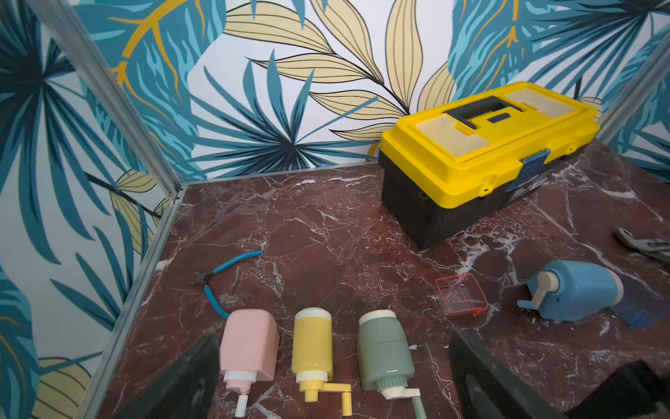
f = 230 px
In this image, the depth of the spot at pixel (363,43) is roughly four hundred sixty millimetres.
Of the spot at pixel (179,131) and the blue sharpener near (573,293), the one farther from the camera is the spot at pixel (179,131).
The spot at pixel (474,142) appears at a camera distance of three hundred forty-nine millimetres.
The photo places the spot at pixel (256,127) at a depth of five hundred thirty-nine millimetres.
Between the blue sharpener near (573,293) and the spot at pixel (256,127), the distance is six hundred twelve millimetres.
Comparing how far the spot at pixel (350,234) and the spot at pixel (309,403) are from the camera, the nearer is the spot at pixel (309,403).
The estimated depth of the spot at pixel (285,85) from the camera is four hundred eighty-nine millimetres.
